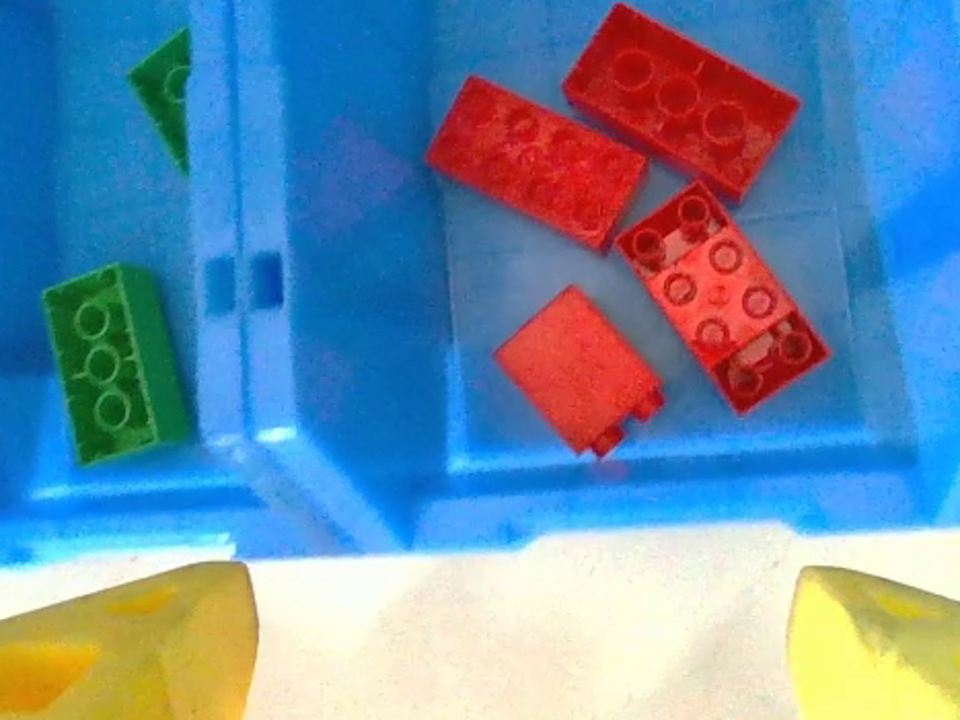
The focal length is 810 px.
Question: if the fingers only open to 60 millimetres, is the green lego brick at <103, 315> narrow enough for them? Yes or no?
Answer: Yes.

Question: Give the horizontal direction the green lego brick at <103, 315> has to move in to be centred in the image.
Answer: Right.

